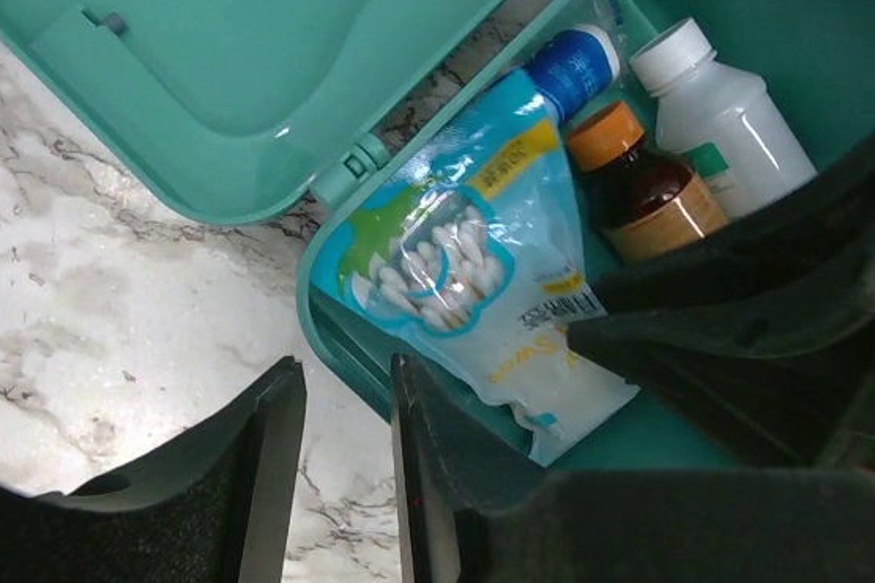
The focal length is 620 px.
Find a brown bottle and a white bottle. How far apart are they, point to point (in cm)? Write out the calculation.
Brown bottle: at (651, 205), depth ≈ 24.7 cm
White bottle: at (719, 117), depth ≈ 24.7 cm
Difference in the image plane ≈ 4.5 cm
Depth difference = 24.7 - 24.7 = 0.0 cm
Distance = sqrt(difference in the image plane^2 + depth difference^2) = sqrt(4.5^2 + 0.0^2) = 4.5 cm
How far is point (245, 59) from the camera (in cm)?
17.6
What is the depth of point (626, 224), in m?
0.252
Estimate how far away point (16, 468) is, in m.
0.252
